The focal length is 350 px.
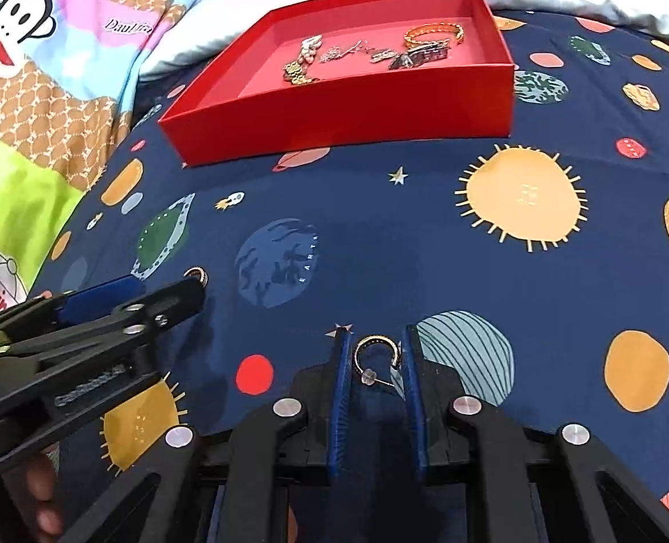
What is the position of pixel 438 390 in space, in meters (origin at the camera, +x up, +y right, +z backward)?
(-0.032, 0.026, -0.087)

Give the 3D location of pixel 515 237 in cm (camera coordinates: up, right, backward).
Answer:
(1.5, 8.3, -14.8)

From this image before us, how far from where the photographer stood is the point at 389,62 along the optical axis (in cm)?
26.9

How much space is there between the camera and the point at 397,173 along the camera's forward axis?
190mm

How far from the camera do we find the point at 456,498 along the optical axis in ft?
0.340

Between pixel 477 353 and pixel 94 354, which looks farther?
pixel 477 353

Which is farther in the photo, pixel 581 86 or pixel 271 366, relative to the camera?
pixel 581 86

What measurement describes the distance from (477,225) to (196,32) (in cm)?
50.7

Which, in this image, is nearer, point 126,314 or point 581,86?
point 126,314

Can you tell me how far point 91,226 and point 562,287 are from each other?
1.188 feet

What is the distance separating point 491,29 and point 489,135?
8.9 centimetres

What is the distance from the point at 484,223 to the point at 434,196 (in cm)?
3.1

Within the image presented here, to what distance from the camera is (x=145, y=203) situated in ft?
0.847

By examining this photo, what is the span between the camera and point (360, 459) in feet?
0.401

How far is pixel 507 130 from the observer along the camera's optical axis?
17.6 cm

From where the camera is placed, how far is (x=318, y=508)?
0.116m

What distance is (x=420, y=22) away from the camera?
307 millimetres

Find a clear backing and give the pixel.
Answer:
[369, 377]
